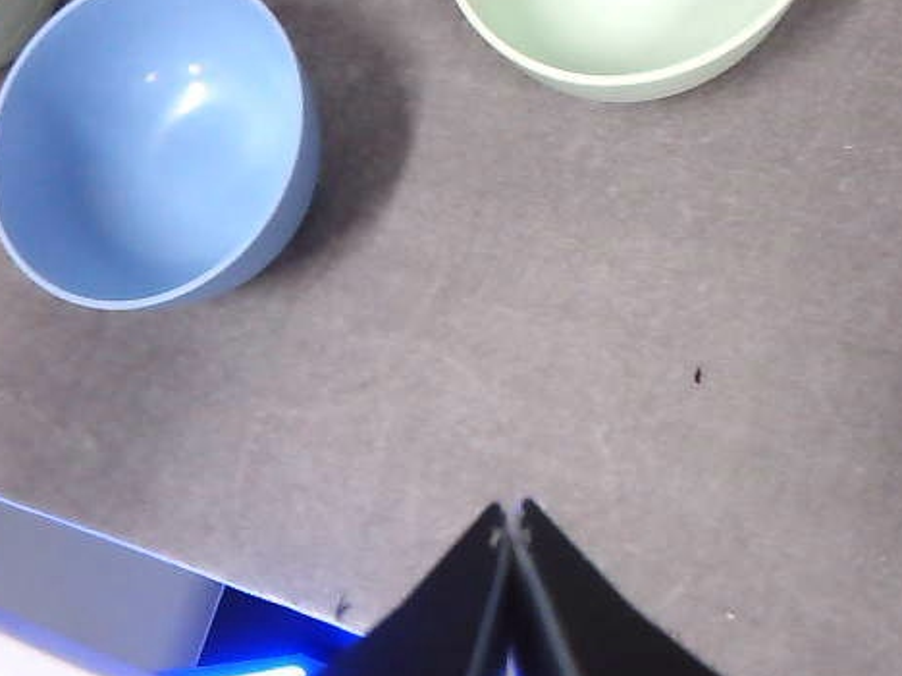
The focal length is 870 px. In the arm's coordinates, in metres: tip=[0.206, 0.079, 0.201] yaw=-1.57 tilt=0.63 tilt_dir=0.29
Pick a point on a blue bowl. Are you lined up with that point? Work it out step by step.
Blue bowl: at (145, 133)
Where the gripper would land, going straight down: (614, 548)
Error right in the image ≈ -0.205 m
Error up in the image ≈ 0.180 m
Image right, in the arm's axes = (cos(yaw), sin(yaw)) = (cos(-1.57), sin(-1.57)) = (0.001, -1.000)
Image up, in the arm's axes = (-sin(yaw), cos(yaw)) = (1.000, 0.001)
Move = error right · image right + error up · image up = -0.205 · (0.001, -1.000) + 0.180 · (1.000, 0.001) = (0.180, 0.205) m
New position = tip + move = (0.206, 0.079) + (0.180, 0.205) = (0.386, 0.284) m
Length of the move = √(0.180² + 0.205²) = 0.273 m
Lined up (within 0.02 m)? 0.273 ≥ 0.02, so no
